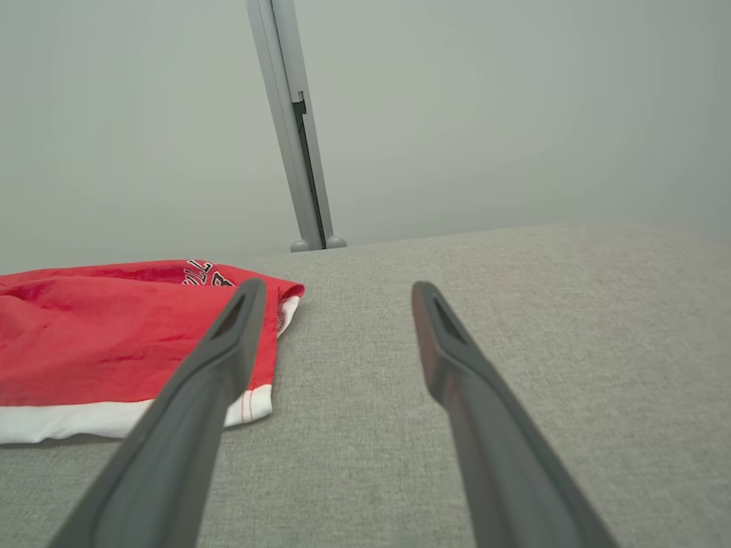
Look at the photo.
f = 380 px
Which would the camera see as farther away: the garment located at x=71, y=342 or point x=561, y=239?
point x=561, y=239
Which would the camera see as farther away: point x=574, y=339 or point x=438, y=462?
point x=574, y=339
Which would the camera see as farther away: point x=505, y=50 or point x=643, y=301?
point x=505, y=50
Which would the camera see as farther away: point x=659, y=424 or point x=467, y=462?
point x=659, y=424
